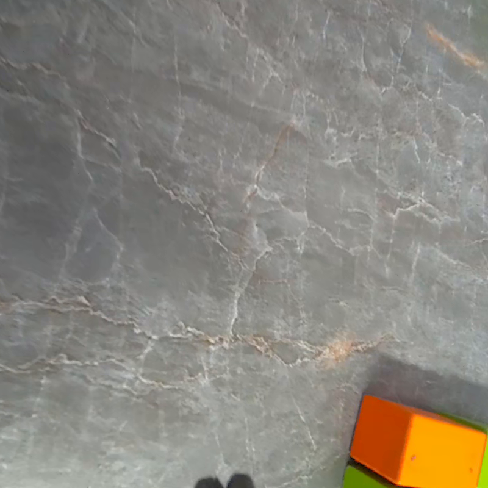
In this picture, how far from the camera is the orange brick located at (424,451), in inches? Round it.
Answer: around 7 inches
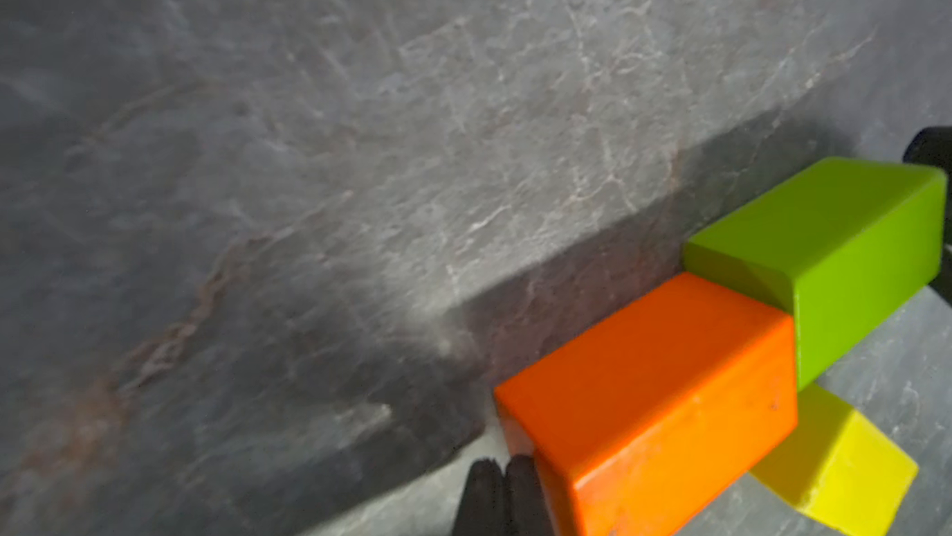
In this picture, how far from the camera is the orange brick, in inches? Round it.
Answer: around 3 inches
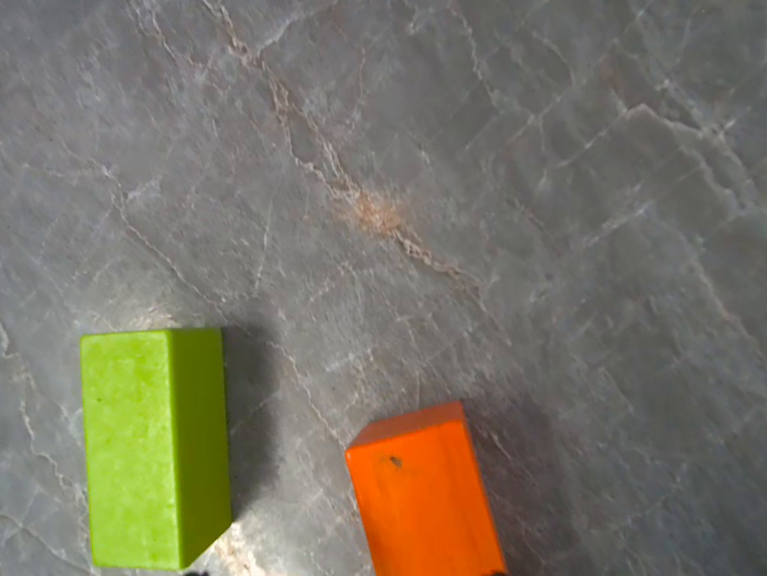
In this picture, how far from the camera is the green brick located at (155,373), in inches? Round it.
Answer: around 5 inches
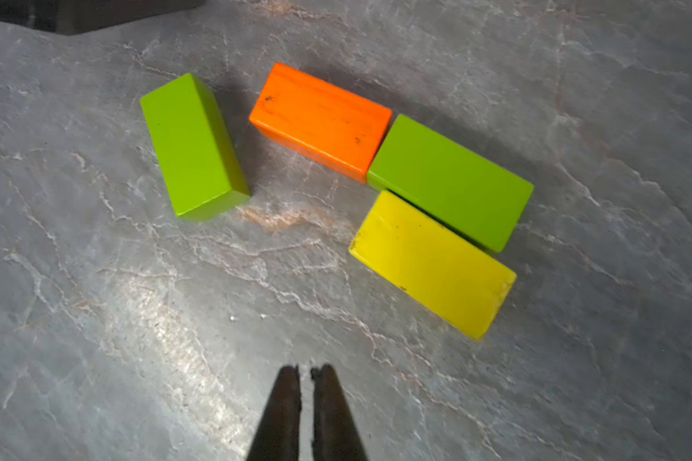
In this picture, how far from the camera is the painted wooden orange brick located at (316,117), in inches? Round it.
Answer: around 7 inches
